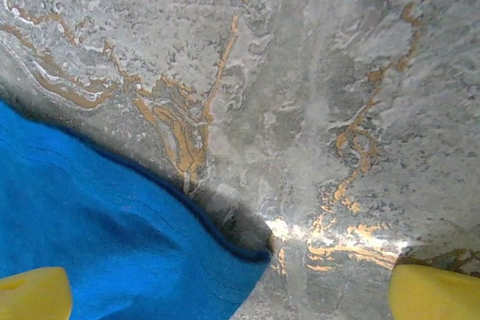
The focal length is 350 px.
Projected onto the approach axis, the distance from the fingertips to the blue cloth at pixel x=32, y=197 comes to 4.9 cm.
I need to move sideways to line up with the blue cloth, and the move is 7.9 cm to the left.
